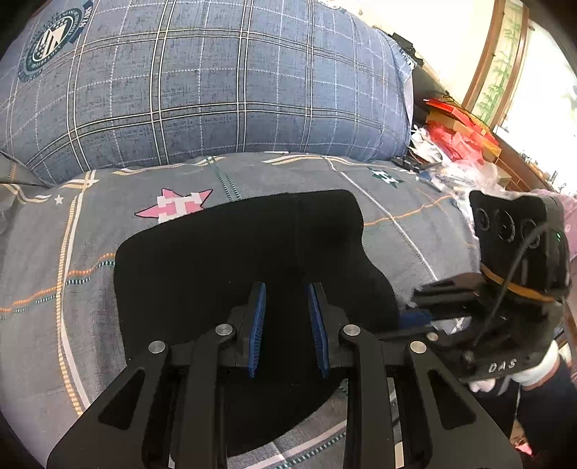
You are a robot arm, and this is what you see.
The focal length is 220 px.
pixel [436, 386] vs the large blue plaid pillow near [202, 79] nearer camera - pixel [436, 386]
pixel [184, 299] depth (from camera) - 112 mm
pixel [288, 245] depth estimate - 146 mm
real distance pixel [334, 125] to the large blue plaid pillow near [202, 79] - 326 mm
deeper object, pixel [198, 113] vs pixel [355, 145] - pixel [355, 145]
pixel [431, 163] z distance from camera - 630 mm
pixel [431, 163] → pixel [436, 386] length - 803 mm
